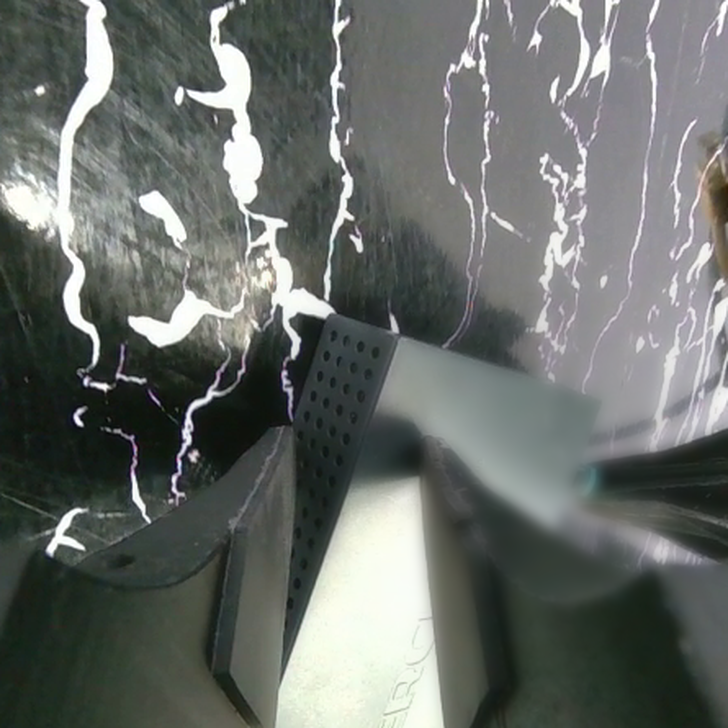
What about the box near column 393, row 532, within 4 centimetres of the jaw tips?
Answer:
yes
